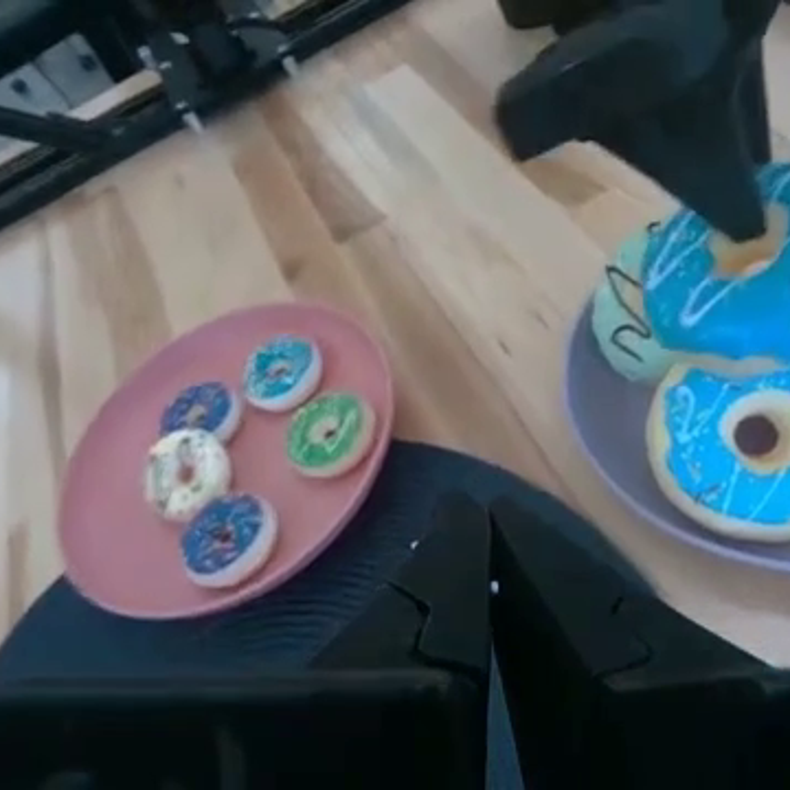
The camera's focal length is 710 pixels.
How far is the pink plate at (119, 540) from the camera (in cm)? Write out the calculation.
Actual span ≈ 19.5 cm
Edge pixels: (86, 595), (366, 332)
Span in the image = sqrt((366 - 86)^2 + (595 - 332)^2) = 384 px
Depth = focal length * actual span / span in the image = 710 * 19.5 / 384 = 36.1 cm
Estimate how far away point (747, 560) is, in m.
0.266
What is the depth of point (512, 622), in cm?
8.6
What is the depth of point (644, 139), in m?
0.242
